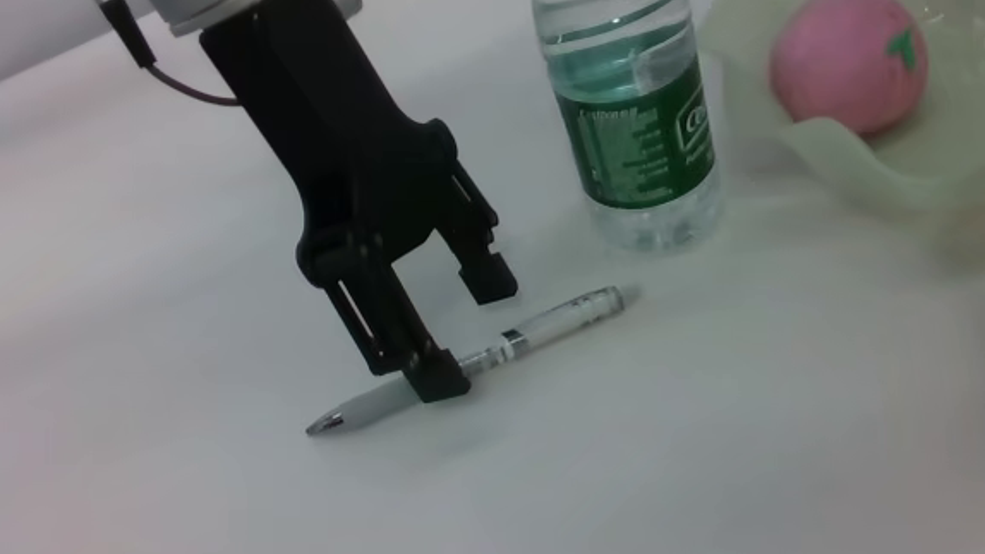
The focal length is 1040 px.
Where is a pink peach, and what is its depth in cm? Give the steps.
Location: (846, 50)
Edges: (775, 43), (928, 74)
Size in the image = sqrt((928 - 775)^2 + (74 - 43)^2) = 156 px
True size ≈ 6.7 cm
Depth = focal length * true size / size in the image = 1040 * 6.7 / 156 = 44.7 cm
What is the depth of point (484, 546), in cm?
36.7
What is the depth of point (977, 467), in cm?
34.2
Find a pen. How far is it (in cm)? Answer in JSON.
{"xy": [544, 323], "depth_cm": 42.9}
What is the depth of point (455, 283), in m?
0.475
